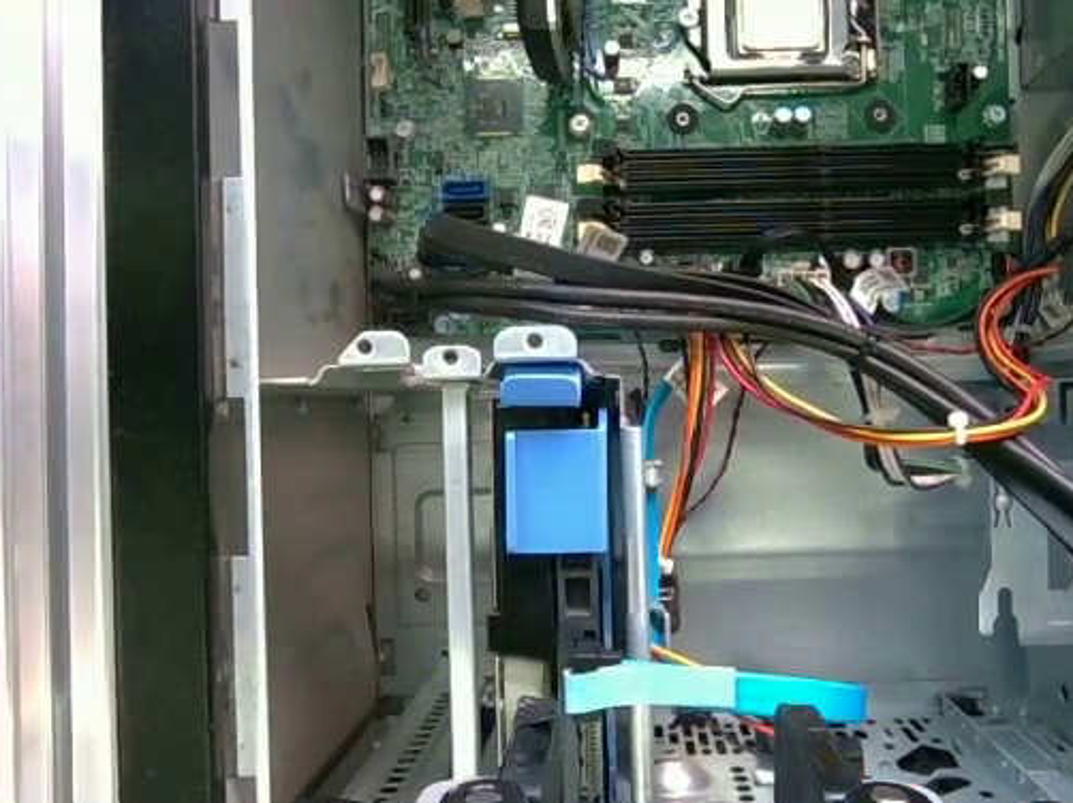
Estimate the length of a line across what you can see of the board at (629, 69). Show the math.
Real span ≈ 24.5 cm
Edges: (367, 75), (1008, 62)
Span in the image = √((1008 − 367)² + (75 − 62)²) = 641 px
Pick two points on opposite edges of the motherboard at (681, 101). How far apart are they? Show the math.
Real span ≈ 24.6 cm
Edges: (366, 101), (1009, 101)
Span in the image = 1009 − 366 = 643 px
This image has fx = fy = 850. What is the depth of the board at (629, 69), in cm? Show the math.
Distance = focal length × real span / span in the image = 850 × 24.5 / 641 = 32.5 cm
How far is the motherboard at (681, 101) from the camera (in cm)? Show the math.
Distance = focal length × real span / span in the image = 850 × 24.6 / 643 = 32.5 cm
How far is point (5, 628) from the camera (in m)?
0.336
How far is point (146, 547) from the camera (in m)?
0.162
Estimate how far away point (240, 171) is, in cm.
17.0
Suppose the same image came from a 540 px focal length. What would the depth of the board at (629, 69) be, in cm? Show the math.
Distance = focal length × real span / span in the image = 540 × 24.5 / 641 = 20.6 cm
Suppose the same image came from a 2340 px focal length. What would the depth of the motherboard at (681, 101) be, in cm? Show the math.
Distance = focal length × real span / span in the image = 2340 × 24.6 / 643 = 89.5 cm
